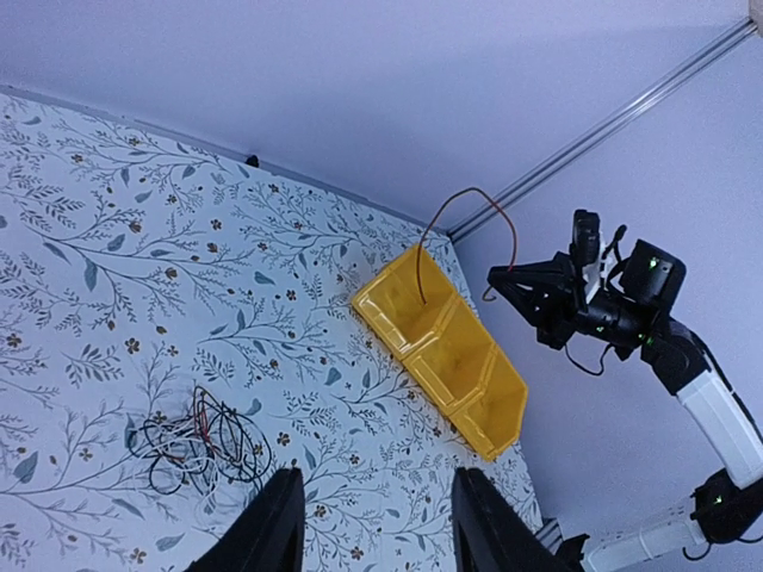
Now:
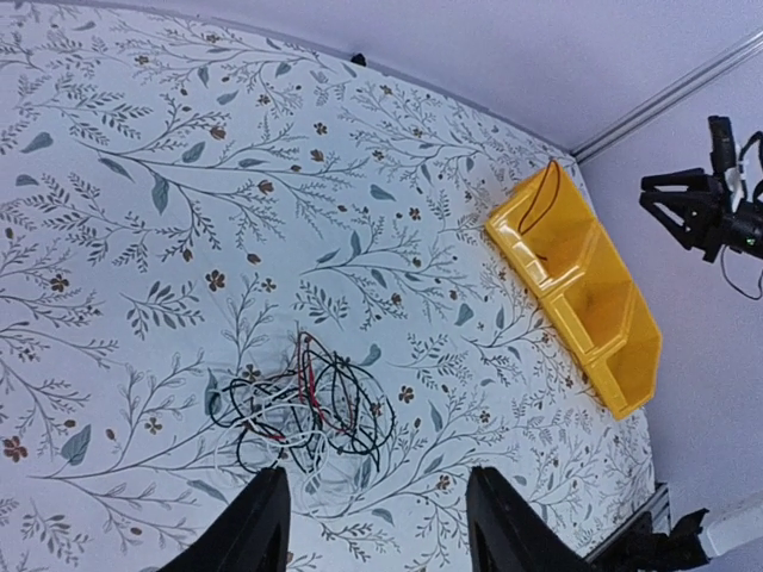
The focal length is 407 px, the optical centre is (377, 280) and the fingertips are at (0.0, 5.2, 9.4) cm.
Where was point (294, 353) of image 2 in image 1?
[192, 403]
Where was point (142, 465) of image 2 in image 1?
[77, 485]
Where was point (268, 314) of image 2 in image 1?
[172, 373]
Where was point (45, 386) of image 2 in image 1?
[2, 420]
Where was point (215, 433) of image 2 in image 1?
[132, 462]
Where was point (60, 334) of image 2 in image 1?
[14, 380]
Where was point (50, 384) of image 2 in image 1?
[6, 418]
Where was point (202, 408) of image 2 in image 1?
[122, 442]
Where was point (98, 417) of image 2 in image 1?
[43, 446]
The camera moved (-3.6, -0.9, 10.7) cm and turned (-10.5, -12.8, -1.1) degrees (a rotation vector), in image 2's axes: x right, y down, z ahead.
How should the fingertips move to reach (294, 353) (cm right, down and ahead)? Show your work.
Same point in image 1: (192, 403)
Lens distortion: too large to triangulate
Depth by eye: about 32.4 cm
Right of the camera: about -6.8 cm
Down from the camera: about 6.0 cm
From the fingertips = (right, down, depth) - fingertips = (-6.8, 6.0, 32.4) - (0.0, 5.2, 9.4) = (-6.8, 0.8, 23.0) cm
Between the fingers? no
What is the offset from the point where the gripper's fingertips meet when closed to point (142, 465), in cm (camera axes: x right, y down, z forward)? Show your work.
Same point in image 1: (77, 485)
Lens distortion: too large to triangulate
Depth by eye: about 23.2 cm
Right of the camera: about -16.5 cm
Down from the camera: about 13.0 cm
From the fingertips = (right, down, depth) - fingertips = (-16.5, 13.0, 23.2) - (0.0, 5.2, 9.4) = (-16.5, 7.8, 13.8) cm
Between the fingers? no
